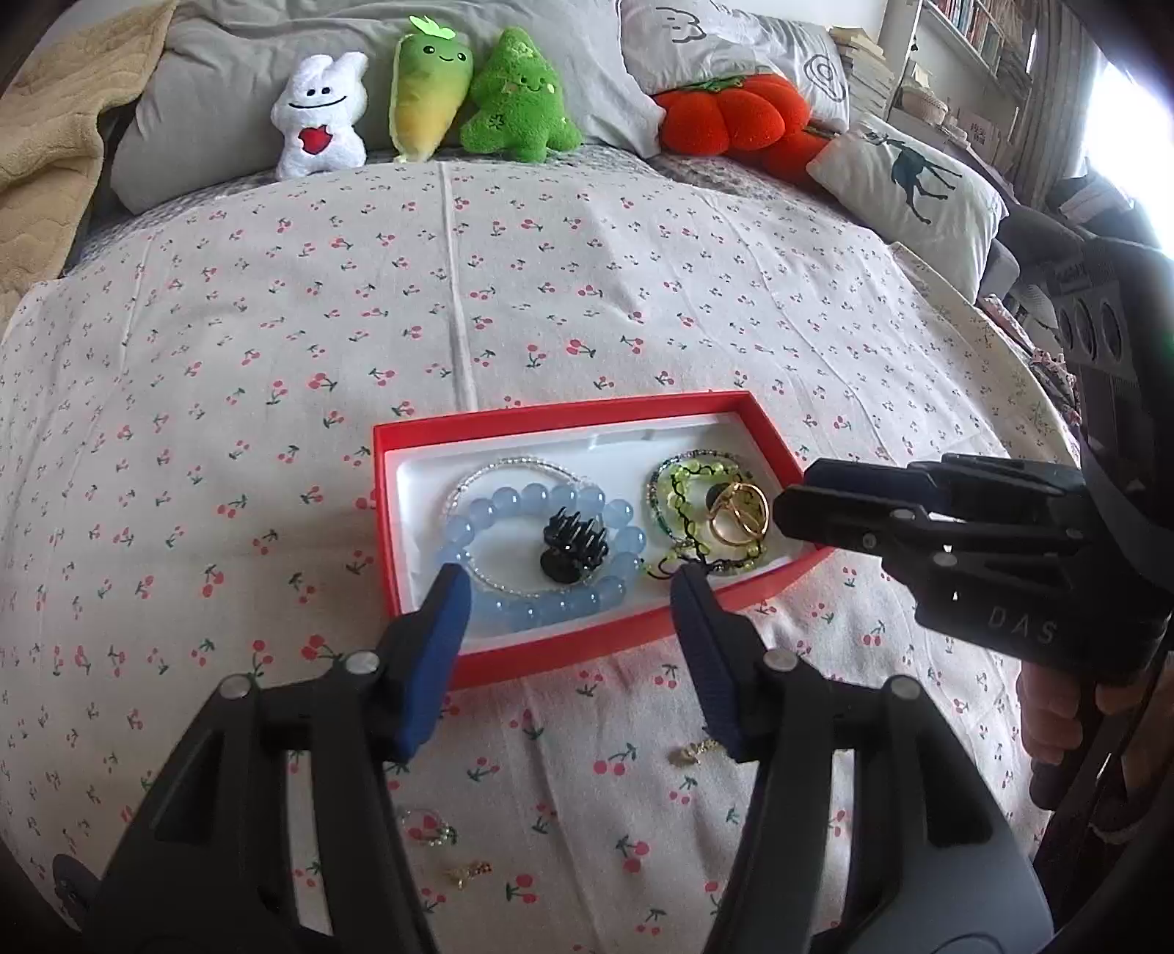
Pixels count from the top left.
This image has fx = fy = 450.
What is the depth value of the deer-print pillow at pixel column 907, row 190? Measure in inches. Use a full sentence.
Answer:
The range from the camera to the deer-print pillow at pixel column 907, row 190 is 21 inches.
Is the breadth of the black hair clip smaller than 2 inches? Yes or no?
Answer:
yes
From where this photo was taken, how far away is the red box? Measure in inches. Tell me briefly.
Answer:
The red box sits 6 inches from the camera.
